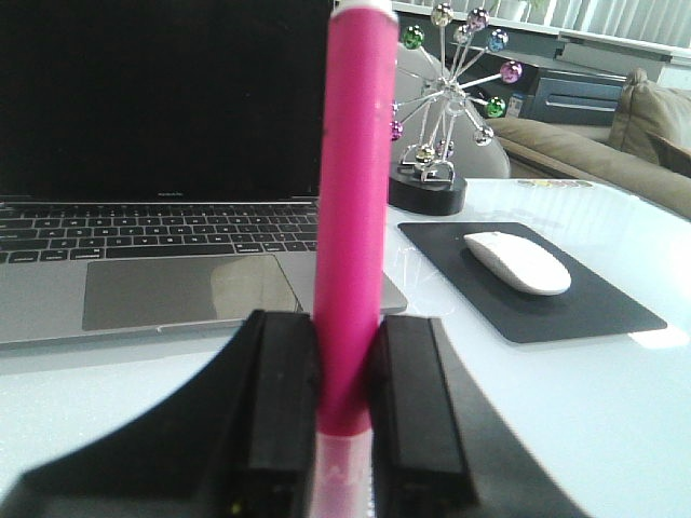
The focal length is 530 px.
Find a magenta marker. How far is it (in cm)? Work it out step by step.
Position in the image: (363, 26)
Edge pixels: (317, 256), (382, 260)
Apparent size = √((382 − 317)² + (260 − 256)²) = 65 px
Real size ≈ 1.3 cm
Distance = focal length × real size / apparent size = 530 × 1.3 / 65 = 10.6 cm
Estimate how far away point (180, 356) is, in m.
0.32
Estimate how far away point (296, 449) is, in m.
0.08
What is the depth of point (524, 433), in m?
0.31
